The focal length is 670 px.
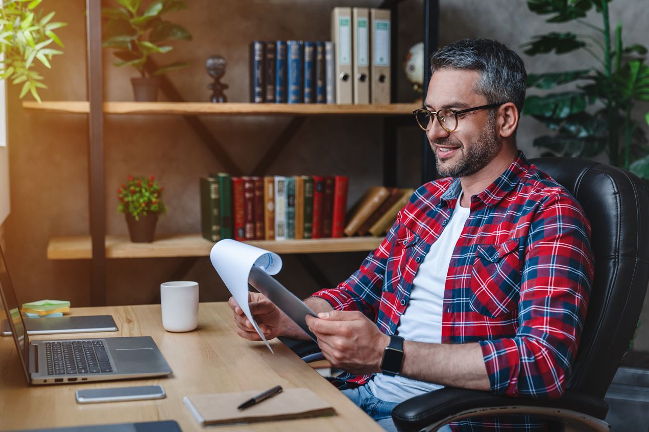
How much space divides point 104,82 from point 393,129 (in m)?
1.17

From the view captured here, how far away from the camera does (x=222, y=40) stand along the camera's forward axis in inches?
105

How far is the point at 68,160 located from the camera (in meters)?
2.58

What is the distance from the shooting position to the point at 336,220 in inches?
101

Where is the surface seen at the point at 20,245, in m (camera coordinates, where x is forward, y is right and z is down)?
(2.55, -1.15, 0.11)

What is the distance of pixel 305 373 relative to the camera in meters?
1.14

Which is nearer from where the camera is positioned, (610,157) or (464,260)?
(464,260)

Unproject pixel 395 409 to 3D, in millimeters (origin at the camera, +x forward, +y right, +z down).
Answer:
(1084, 115, 311)

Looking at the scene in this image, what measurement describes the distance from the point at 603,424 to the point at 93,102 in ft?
5.82

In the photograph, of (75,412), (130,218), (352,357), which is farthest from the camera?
(130,218)

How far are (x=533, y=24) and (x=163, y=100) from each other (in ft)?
5.33

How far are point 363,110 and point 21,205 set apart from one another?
1335 mm

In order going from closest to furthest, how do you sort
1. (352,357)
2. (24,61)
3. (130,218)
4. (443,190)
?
1. (352,357)
2. (443,190)
3. (24,61)
4. (130,218)

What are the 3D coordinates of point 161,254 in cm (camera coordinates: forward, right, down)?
(233, -56, 13)

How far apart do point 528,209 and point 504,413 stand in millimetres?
416

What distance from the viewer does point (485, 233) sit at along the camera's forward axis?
142 cm

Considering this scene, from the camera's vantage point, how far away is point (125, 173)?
2644 mm

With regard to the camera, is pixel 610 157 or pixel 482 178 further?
pixel 610 157

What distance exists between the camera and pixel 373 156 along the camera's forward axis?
2.91 meters

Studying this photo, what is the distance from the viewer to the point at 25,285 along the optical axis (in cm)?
257

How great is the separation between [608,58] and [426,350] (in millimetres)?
2001

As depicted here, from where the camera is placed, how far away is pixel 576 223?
1260 millimetres

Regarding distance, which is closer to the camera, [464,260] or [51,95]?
[464,260]
